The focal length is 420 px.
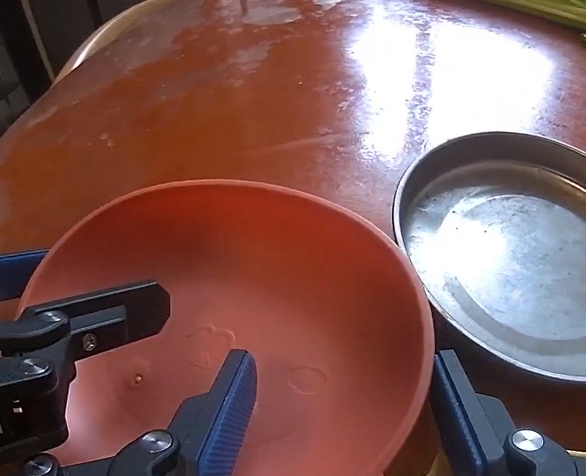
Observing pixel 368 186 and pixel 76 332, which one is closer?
pixel 76 332

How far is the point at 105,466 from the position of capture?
0.241 ft

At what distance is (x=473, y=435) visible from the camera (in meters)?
0.076

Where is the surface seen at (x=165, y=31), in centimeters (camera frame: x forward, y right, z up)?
(39.2, -13.9, 21.6)

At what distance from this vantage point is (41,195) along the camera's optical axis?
9.25 inches

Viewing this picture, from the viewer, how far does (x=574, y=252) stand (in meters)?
0.164

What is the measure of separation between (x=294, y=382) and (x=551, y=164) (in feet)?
0.561

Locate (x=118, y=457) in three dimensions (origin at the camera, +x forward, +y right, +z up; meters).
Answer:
(0.071, -0.037, -0.043)

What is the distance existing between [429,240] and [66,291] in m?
0.158

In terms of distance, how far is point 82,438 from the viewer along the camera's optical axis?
4.63 inches

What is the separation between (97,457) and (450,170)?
195 mm

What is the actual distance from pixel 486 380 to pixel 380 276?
56 millimetres

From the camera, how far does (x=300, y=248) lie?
161 mm

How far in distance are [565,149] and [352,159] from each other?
0.380 feet

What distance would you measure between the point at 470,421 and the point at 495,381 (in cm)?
6.4

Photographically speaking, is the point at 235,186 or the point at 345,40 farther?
the point at 345,40

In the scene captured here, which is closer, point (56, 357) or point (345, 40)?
point (56, 357)

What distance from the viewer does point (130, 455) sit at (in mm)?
72

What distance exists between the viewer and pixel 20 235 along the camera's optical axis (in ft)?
0.700

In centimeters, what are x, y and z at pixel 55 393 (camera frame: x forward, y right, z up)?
(7.4, -5.1, -3.2)

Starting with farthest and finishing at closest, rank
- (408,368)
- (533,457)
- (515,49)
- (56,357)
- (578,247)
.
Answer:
(515,49), (578,247), (408,368), (56,357), (533,457)

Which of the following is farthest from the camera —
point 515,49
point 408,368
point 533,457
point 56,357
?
point 515,49

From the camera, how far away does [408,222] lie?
0.176 m
